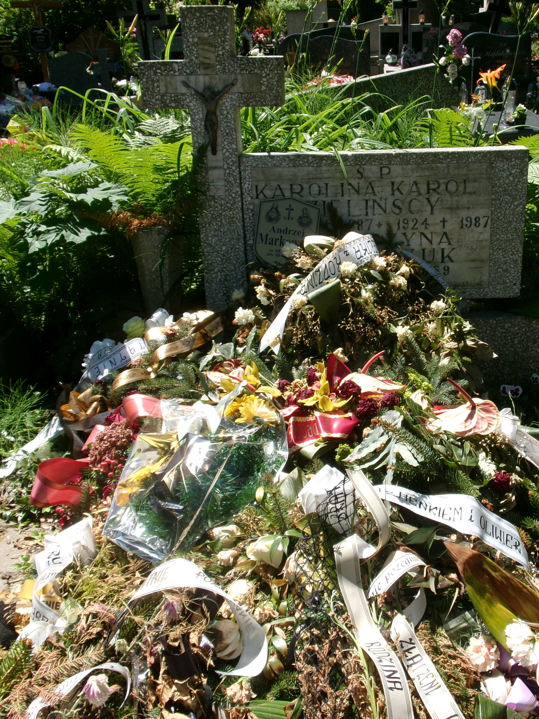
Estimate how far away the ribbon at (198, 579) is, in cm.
150.0
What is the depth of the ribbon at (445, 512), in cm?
175.0
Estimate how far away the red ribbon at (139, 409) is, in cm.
230.0
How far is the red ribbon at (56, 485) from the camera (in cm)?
205.1
